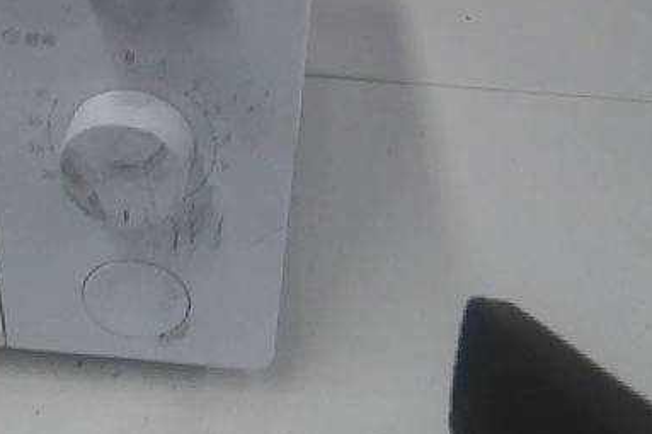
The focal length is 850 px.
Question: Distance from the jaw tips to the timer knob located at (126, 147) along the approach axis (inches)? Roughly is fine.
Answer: 4 in forward.

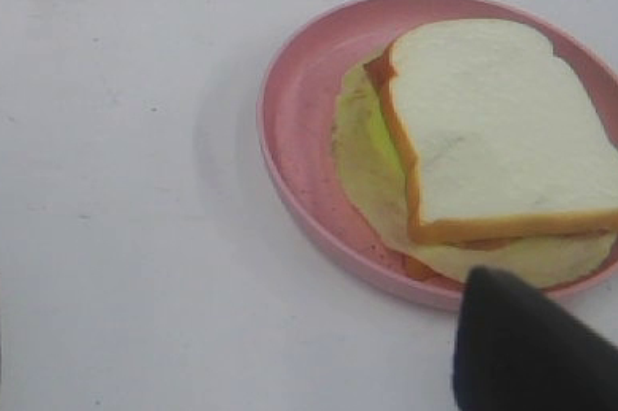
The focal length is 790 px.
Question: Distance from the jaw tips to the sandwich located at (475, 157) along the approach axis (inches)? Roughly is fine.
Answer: 10 in forward.

